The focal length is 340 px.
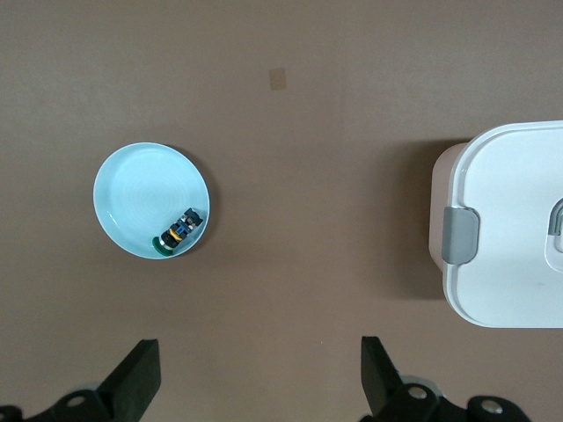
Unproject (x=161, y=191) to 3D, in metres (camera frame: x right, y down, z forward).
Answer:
(-0.195, -0.038, 0.542)

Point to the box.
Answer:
(510, 221)

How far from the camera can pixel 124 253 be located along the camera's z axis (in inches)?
22.58

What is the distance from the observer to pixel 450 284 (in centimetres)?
39.8

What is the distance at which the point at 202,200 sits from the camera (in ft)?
1.761

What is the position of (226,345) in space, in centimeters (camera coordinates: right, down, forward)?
(-10.2, 23.3, 60.3)

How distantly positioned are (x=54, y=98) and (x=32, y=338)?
1.423ft

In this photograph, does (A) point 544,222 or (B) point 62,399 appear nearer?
(B) point 62,399

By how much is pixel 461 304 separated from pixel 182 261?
41.7cm

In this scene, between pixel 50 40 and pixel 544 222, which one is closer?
pixel 544 222

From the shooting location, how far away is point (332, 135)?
0.510 meters

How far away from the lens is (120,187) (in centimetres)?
54.3

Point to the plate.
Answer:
(133, 198)

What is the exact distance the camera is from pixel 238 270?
568 millimetres

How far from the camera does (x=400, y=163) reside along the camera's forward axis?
51.3 cm

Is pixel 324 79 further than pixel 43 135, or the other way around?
pixel 43 135

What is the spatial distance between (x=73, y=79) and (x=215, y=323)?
45.1 cm

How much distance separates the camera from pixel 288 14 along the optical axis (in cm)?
47.4

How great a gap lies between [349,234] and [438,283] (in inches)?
6.66
